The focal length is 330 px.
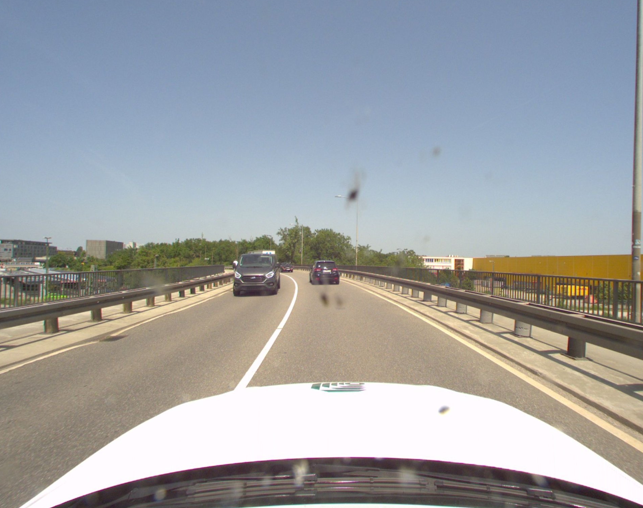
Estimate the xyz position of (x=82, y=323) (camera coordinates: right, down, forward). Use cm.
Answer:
(-572, 166, 806)

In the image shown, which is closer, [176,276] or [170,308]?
[170,308]

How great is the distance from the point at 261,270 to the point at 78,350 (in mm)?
9771

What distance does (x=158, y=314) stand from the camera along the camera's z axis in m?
9.87

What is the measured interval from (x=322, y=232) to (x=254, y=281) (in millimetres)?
61487

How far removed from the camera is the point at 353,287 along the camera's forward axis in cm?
1863

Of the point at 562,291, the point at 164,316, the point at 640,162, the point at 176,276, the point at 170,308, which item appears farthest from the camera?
the point at 176,276

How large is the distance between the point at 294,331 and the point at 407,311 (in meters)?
3.79

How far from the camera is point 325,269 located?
67.2ft

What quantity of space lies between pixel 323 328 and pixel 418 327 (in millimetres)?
2141

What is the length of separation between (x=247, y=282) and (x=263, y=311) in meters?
5.46

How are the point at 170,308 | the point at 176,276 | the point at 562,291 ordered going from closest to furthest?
1. the point at 562,291
2. the point at 170,308
3. the point at 176,276

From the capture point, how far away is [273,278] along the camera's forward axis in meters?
16.0

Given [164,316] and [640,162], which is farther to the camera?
[164,316]

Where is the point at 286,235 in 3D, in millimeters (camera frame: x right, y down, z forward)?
(-8182, -4359, 78944)

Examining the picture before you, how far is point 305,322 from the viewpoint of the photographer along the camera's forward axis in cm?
814

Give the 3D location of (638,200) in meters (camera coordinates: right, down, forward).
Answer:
(6.74, -1.12, 6.72)

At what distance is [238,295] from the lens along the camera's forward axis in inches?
619

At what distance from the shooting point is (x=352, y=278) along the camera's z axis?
26177 millimetres

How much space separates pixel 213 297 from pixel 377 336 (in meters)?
10.3

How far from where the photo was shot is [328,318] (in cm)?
872

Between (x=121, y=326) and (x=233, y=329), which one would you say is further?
(x=121, y=326)

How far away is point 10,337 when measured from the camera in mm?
6579
